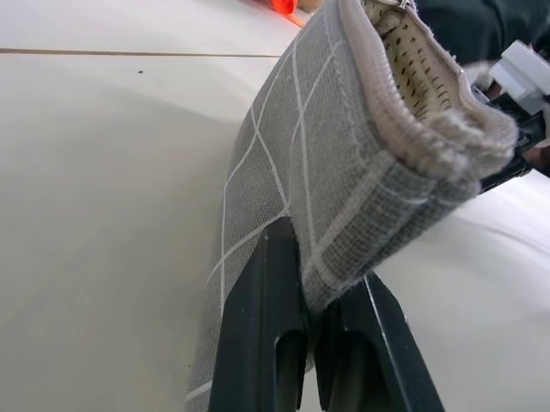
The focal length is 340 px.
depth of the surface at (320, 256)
6.1 cm
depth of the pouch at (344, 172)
6.0 cm
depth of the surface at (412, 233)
5.7 cm
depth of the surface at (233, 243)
11.6 cm
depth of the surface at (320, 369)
6.8 cm
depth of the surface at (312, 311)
6.5 cm
